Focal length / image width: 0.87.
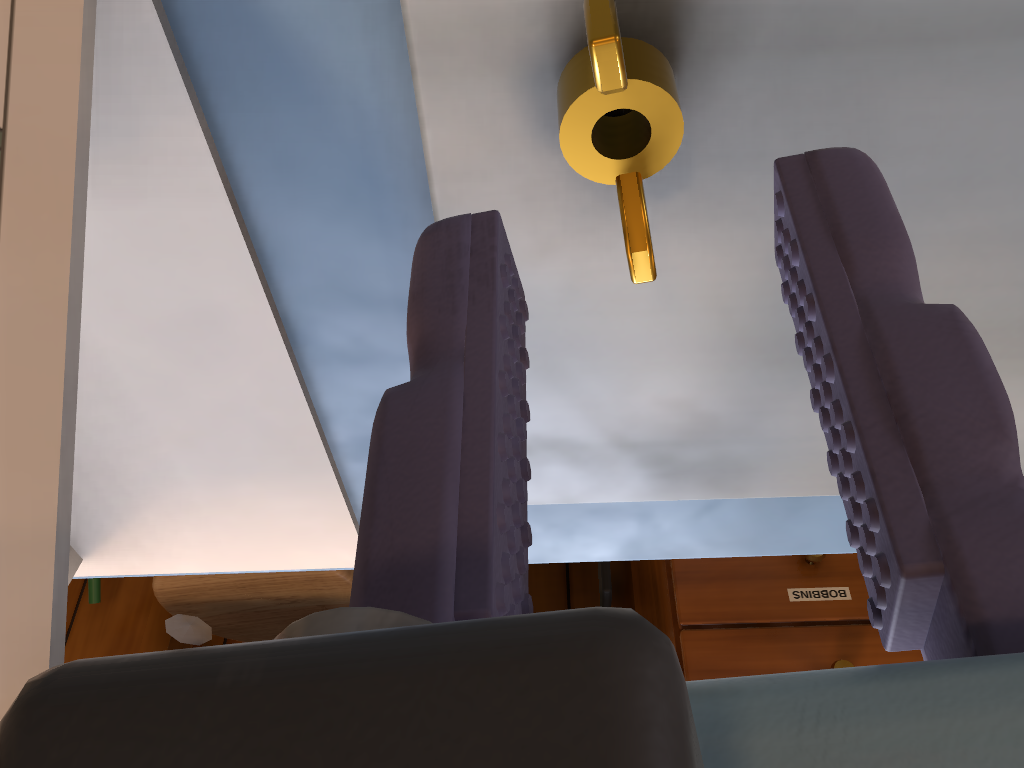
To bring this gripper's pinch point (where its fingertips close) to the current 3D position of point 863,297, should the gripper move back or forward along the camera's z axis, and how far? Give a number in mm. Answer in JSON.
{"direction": "back", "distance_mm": 28}

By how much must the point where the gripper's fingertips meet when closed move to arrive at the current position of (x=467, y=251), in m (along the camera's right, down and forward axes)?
(-0.006, 0.001, -0.011)

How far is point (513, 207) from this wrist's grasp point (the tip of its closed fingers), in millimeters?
39

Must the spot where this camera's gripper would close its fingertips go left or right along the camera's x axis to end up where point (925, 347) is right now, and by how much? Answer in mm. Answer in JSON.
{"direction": "right", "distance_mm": 37}

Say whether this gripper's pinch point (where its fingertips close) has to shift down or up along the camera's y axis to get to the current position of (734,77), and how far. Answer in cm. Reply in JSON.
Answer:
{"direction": "up", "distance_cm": 2.9}

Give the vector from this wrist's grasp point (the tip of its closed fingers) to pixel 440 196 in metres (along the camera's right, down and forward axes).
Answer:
(-0.013, -0.015, 0.035)

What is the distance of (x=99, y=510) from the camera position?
241mm

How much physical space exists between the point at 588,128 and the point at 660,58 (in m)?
0.015

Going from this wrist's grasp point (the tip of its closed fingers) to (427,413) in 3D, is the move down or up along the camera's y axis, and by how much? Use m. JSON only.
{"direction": "down", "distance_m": 0.020}

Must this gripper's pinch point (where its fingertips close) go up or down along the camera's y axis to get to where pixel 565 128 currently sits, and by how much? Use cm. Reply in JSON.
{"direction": "up", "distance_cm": 2.0}

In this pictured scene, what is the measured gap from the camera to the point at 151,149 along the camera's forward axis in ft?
0.501

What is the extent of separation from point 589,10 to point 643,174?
0.030 m

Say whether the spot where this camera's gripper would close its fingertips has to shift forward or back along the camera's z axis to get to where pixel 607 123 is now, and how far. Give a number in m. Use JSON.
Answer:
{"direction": "forward", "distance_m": 0.022}

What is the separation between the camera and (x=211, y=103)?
149 millimetres

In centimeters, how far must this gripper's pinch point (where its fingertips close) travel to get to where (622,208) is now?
2.6

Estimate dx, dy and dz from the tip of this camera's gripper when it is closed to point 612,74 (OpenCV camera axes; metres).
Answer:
(0.012, -0.021, -0.006)

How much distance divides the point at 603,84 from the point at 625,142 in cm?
2.4

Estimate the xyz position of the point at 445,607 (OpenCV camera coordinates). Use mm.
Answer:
(-6, 19, 77)

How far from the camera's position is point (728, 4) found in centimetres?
12.7

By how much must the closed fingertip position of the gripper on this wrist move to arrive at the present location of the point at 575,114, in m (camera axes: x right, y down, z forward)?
(0.008, -0.021, 0.010)
